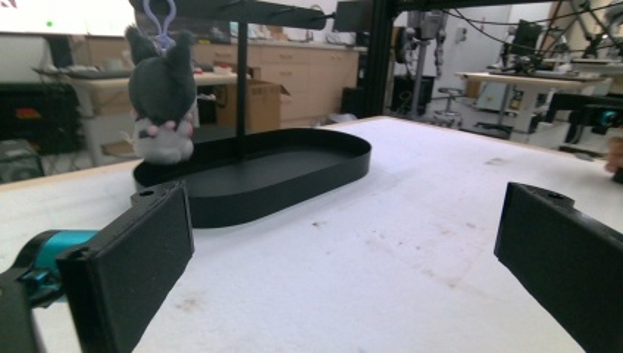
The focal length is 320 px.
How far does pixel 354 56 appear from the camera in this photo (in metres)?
3.431

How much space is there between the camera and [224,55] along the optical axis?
220.7 centimetres

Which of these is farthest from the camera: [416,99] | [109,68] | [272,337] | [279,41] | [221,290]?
[416,99]

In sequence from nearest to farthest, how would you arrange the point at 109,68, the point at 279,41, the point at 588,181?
the point at 588,181 < the point at 109,68 < the point at 279,41

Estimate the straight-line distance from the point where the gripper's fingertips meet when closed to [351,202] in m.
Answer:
0.224

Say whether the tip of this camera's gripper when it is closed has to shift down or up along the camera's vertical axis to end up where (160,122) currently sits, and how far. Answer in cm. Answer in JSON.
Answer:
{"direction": "up", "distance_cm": 6.1}

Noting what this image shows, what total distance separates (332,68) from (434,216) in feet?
10.283

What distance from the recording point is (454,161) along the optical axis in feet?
1.591

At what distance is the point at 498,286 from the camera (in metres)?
0.221

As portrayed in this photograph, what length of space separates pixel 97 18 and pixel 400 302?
173.0cm

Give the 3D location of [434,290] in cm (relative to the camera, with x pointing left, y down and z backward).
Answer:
(-8.2, 7.7, -21.4)

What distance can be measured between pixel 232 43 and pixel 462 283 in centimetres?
221.8

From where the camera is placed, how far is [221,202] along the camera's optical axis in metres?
0.267

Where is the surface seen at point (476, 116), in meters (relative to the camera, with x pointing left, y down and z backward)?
(-2.096, -0.759, -4.031)

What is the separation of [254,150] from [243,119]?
2.20 inches

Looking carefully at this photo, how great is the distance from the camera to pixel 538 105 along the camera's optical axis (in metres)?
1.953

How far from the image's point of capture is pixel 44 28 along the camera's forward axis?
4.146ft

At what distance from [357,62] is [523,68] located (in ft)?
5.808

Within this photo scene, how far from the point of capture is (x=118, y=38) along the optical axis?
1478mm

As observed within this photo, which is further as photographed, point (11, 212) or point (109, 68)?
point (109, 68)

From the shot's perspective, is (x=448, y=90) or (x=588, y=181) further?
(x=448, y=90)

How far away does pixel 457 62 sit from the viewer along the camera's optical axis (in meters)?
4.192

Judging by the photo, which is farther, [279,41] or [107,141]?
[279,41]

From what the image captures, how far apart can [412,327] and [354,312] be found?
0.110 feet

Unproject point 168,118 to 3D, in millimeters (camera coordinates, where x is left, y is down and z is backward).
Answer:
(144, -59, -320)

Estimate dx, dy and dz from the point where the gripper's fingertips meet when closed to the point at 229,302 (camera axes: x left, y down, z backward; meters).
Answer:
(0.060, 0.070, -0.082)

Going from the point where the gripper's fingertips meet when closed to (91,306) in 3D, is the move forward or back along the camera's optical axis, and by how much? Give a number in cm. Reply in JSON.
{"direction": "back", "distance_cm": 5.9}
